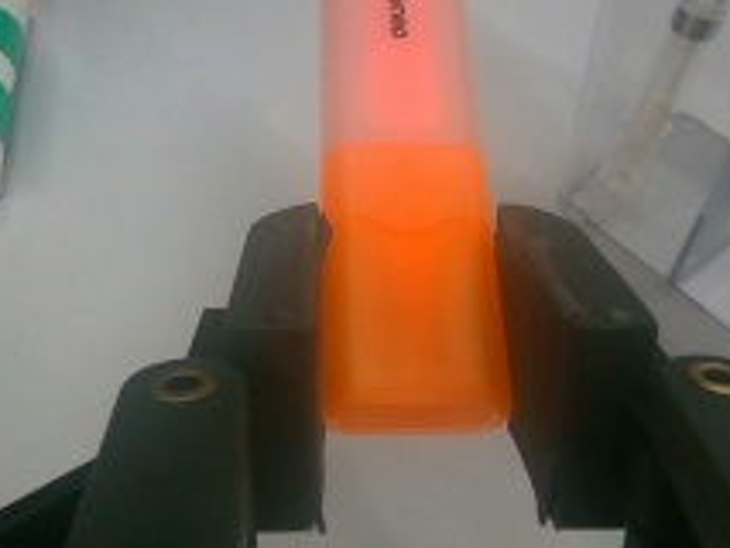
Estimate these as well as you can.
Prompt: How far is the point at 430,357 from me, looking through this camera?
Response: 8.6 cm

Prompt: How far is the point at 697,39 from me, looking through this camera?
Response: 14.8 cm

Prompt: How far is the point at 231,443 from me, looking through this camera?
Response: 6.5 cm

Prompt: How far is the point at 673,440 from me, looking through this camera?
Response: 6.9 cm

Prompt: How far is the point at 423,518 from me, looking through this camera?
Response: 17.0 cm

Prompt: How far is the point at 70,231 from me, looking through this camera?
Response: 22.3 cm

